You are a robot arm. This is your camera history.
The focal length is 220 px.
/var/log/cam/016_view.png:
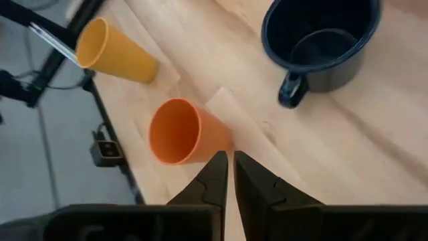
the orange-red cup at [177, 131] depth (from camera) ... 29.8 centimetres
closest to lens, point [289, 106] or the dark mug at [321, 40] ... point [289, 106]
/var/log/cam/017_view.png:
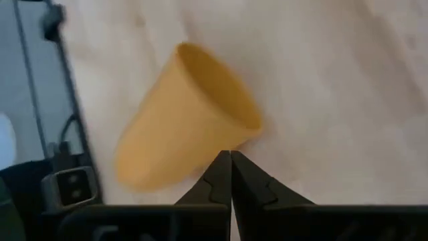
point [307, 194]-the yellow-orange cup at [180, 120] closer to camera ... the yellow-orange cup at [180, 120]
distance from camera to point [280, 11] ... 18.1 centimetres
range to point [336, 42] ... 16.3 centimetres
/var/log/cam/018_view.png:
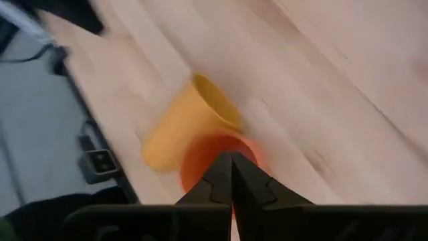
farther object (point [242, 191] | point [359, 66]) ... point [359, 66]
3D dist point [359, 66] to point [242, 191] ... 24.3 centimetres
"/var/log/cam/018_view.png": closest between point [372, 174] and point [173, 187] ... point [372, 174]
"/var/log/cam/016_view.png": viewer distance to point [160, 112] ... 27.0 centimetres
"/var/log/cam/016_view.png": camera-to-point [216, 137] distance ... 27.0 centimetres
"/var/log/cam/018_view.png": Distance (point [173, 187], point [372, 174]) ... 25.3 centimetres
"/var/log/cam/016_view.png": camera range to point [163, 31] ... 45.0 centimetres
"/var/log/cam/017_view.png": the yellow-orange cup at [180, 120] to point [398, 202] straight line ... 15.8 centimetres
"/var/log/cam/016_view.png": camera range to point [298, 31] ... 26.9 centimetres
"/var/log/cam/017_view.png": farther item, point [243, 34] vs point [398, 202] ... point [243, 34]
